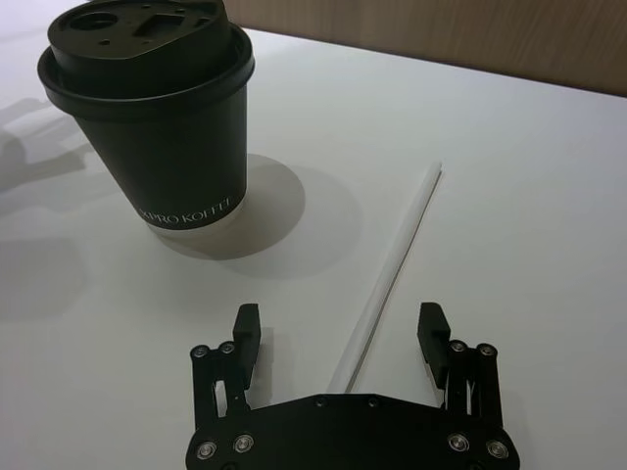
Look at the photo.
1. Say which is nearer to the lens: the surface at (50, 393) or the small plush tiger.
no small plush tiger in view
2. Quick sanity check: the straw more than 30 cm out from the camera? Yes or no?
no
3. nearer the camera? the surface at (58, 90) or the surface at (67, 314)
surface at (58, 90)
